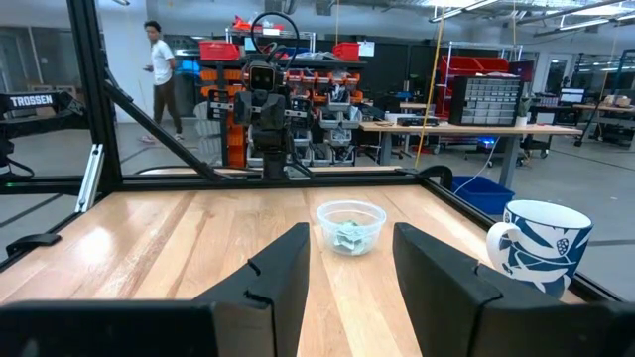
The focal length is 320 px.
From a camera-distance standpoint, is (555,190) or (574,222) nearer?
(574,222)

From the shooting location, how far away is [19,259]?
0.436 meters

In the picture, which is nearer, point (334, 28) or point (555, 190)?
point (555, 190)

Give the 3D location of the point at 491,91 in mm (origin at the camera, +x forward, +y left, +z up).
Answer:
(2250, -1214, 625)

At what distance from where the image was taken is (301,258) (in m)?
0.084

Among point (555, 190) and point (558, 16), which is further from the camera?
point (558, 16)

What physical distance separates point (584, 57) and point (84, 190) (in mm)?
6331

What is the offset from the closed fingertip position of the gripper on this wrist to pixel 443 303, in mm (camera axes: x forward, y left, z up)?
(-37, -17, -9)

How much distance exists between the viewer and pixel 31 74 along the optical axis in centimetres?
407.5

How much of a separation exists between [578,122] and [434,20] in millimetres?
2793

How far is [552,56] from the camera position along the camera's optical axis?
4699mm

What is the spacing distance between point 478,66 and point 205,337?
3.742 metres

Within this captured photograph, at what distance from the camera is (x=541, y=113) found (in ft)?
11.738

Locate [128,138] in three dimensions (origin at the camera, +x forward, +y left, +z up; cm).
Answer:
(417.0, 249.3, 55.0)

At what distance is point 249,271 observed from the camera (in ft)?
0.230

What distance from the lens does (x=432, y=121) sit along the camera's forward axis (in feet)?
7.808

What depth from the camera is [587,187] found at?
3.282 m

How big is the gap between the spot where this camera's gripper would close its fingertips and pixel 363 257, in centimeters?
37.6

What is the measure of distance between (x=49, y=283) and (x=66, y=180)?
1.286 ft

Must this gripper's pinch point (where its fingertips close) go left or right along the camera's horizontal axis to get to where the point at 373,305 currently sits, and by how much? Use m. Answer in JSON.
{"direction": "right", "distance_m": 0.052}

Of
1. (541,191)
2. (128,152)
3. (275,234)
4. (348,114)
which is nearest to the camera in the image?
(275,234)

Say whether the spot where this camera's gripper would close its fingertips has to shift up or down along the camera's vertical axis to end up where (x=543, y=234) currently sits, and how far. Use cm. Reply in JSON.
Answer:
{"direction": "down", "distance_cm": 4.0}

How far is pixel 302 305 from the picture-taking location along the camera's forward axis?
0.090 m

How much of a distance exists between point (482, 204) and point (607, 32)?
4.436m

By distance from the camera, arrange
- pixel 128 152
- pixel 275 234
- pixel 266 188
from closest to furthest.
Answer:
pixel 275 234
pixel 266 188
pixel 128 152

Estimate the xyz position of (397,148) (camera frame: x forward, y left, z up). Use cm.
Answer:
(370.5, -90.0, 37.1)

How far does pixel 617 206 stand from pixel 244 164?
3217 mm
